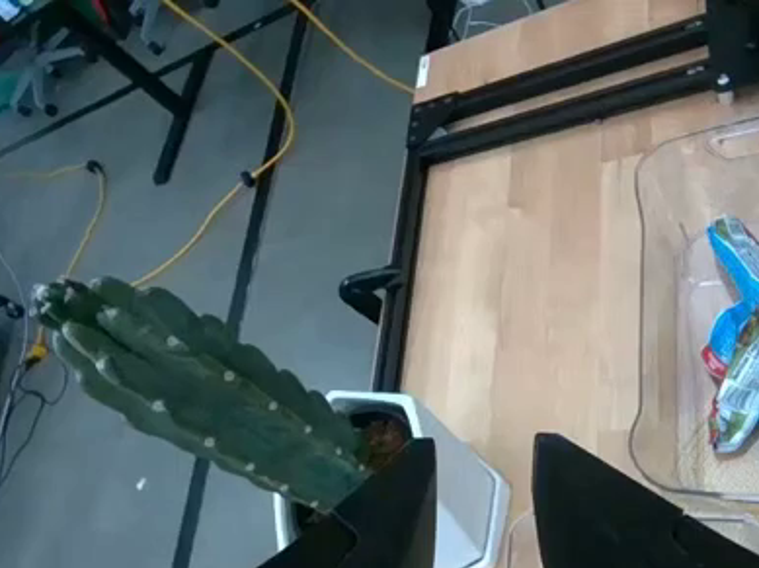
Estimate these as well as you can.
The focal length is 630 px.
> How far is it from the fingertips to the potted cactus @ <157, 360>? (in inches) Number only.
8.7
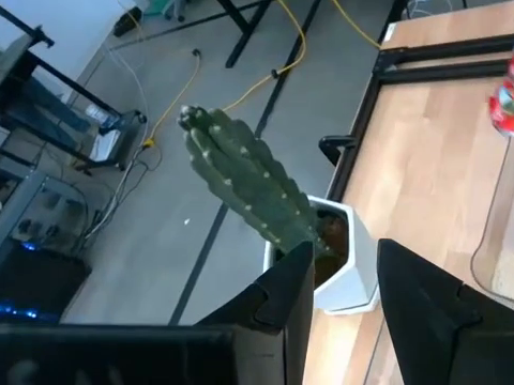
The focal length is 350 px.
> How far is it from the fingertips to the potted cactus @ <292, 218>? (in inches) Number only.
9.7
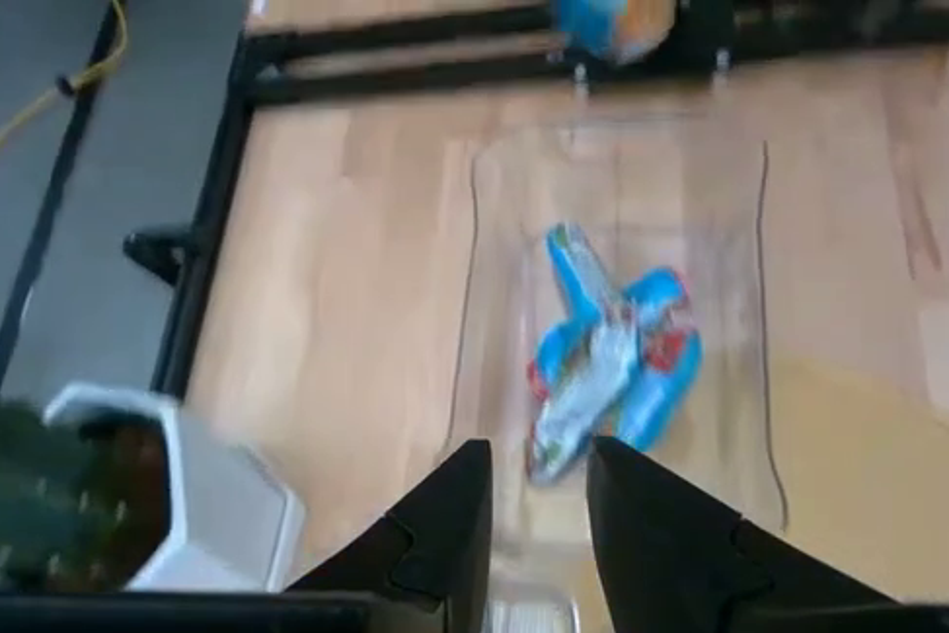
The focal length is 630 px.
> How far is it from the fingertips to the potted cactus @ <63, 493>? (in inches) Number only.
10.4
